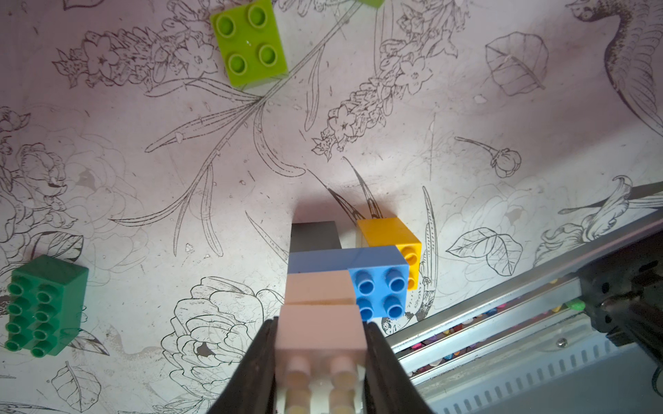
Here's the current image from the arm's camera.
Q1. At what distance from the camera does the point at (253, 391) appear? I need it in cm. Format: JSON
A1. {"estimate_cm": 6.0}

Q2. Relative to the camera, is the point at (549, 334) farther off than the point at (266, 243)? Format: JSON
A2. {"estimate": true}

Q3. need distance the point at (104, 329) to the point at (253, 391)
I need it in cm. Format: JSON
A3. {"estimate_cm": 21.1}

